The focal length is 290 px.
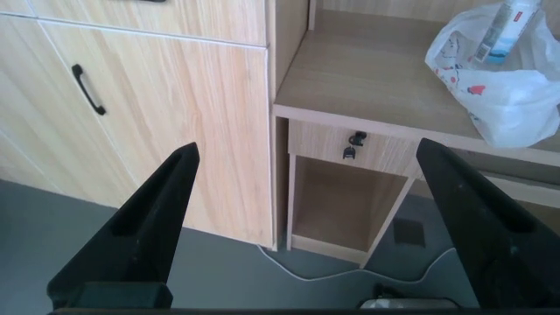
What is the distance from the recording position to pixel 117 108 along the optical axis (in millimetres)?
654

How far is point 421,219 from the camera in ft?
3.735

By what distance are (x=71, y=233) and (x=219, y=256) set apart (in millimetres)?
591

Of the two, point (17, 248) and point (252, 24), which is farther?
point (17, 248)

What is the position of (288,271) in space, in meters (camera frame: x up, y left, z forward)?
(-0.378, -0.031, 1.026)

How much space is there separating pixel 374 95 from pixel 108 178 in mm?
839

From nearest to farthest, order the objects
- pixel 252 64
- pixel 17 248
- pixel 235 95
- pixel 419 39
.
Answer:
pixel 252 64, pixel 235 95, pixel 419 39, pixel 17 248

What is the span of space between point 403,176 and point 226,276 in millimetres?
692

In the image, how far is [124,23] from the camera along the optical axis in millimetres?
491

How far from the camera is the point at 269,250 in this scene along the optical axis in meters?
1.072

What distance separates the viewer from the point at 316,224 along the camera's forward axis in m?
1.015

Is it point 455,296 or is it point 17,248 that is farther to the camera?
point 17,248

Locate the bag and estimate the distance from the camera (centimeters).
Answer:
(503, 87), 44.3 centimeters

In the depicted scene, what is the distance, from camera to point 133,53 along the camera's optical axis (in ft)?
1.749

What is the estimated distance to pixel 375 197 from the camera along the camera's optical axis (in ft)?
3.211

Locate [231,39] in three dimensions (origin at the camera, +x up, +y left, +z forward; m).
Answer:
(0.207, 0.079, 0.469)

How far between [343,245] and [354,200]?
181 mm

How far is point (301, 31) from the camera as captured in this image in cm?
67.7
